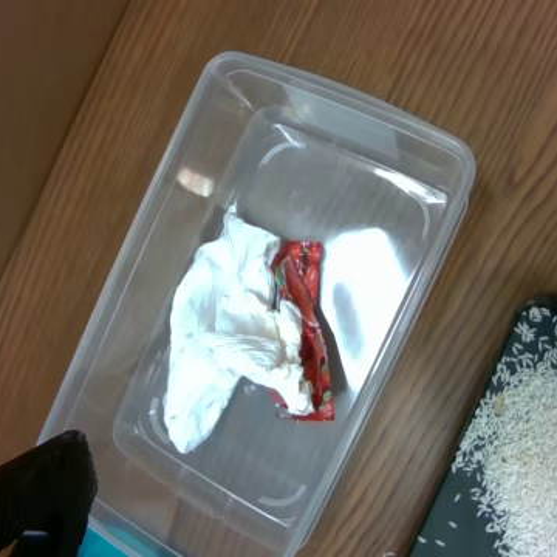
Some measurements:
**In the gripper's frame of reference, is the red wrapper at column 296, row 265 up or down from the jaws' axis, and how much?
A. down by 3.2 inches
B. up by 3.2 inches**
A

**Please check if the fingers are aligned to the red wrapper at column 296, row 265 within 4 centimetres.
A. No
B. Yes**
A

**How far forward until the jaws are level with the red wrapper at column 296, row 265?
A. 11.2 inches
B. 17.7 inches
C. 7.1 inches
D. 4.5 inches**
A

